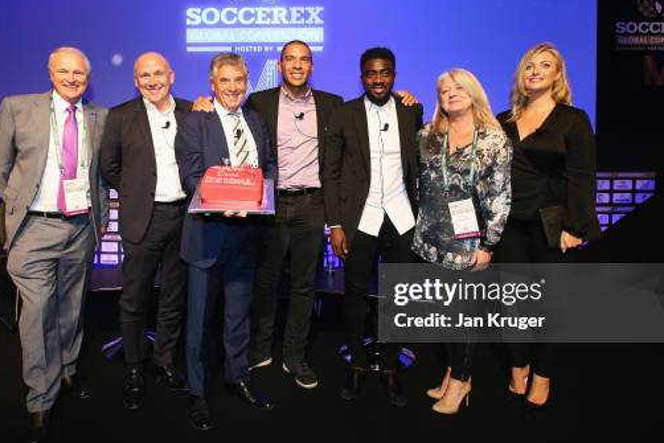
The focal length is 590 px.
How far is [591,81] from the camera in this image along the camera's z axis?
484cm

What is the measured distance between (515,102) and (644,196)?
2.99 meters

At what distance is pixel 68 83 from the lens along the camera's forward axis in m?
2.53

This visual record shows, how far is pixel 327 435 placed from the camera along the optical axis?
2.58m

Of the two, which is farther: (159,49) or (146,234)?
(159,49)

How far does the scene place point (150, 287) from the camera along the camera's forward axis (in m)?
3.02

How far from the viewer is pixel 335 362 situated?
3.57 metres

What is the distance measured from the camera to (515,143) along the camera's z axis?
2.78 meters

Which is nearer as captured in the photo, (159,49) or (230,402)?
(230,402)

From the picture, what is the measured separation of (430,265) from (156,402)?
4.86 feet

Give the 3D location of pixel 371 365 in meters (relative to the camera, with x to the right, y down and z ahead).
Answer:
(0.22, 0.81, 3.35)

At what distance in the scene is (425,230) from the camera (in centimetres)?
271

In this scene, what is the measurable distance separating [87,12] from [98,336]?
266 centimetres

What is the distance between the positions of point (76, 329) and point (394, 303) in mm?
1595

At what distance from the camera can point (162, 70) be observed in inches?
111

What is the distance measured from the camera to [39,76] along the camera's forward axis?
4.87 metres

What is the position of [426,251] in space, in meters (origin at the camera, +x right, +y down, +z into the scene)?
(0.42, 0.14, 2.70)

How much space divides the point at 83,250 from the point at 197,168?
67cm

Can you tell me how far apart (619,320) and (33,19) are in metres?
5.15

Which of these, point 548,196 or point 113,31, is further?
point 113,31

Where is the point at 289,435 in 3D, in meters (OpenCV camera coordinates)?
(-0.19, 0.92, 2.56)
